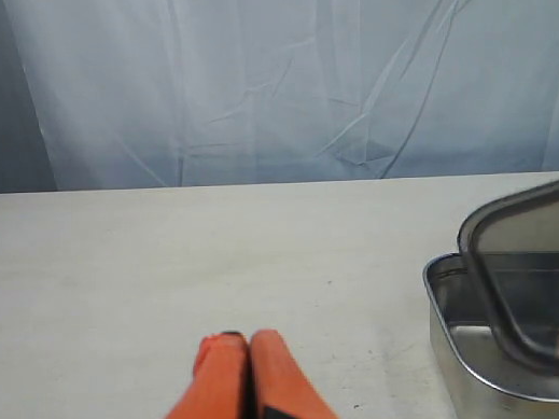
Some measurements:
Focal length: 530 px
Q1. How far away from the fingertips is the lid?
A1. 347 mm.

